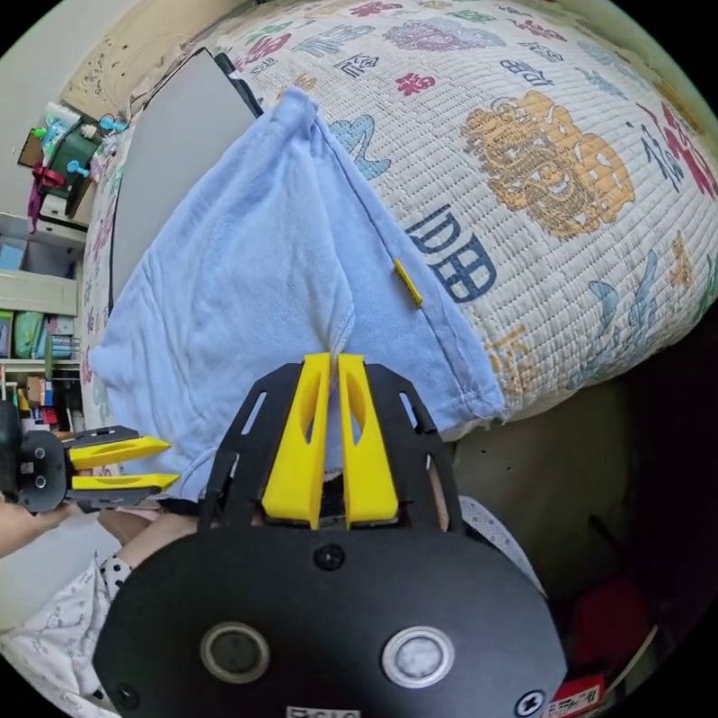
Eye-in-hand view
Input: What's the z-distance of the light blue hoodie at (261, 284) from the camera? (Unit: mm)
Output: Roughly 194 millimeters from the viewpoint.
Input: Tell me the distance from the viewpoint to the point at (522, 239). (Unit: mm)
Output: It's 159 millimeters away.
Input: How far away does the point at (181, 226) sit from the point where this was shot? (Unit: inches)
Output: The depth is 8.9 inches.
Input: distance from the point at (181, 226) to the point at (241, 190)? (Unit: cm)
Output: Estimated: 9.7 centimeters.
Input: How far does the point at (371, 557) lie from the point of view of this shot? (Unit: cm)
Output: 4.4 centimeters from the camera.
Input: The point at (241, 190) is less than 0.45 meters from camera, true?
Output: yes
